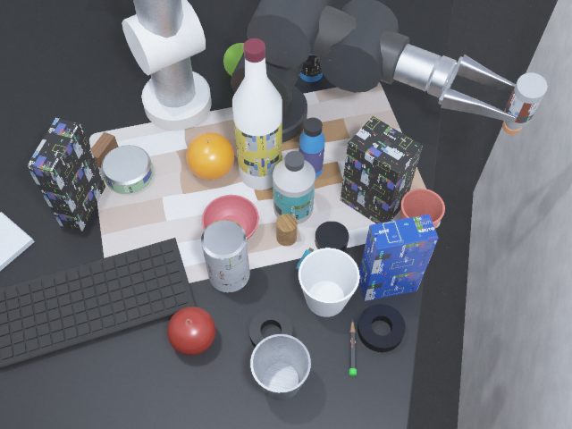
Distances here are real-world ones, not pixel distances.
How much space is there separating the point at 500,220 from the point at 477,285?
22.6 centimetres

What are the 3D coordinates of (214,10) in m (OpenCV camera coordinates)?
(-0.150, -0.426, 1.390)

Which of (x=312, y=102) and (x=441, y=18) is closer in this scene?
(x=312, y=102)

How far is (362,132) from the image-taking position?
3.328 ft

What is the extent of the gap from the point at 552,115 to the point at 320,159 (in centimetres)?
52.3

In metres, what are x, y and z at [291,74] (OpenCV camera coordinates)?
(0.010, -0.229, 1.092)

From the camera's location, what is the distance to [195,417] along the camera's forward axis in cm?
95.2

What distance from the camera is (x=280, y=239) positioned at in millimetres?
1086

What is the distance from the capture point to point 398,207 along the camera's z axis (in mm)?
1108

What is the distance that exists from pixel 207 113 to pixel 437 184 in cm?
107.2

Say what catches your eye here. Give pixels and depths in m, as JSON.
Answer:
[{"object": "cylinder", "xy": [332, 236], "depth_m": 1.083}]

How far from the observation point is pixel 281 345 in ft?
3.117

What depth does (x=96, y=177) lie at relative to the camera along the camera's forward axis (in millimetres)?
1110

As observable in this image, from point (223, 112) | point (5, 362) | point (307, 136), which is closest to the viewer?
point (5, 362)

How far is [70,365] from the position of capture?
0.991m

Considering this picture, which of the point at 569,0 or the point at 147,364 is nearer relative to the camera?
the point at 147,364

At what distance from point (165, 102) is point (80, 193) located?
0.239 metres

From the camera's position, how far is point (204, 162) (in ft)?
3.633
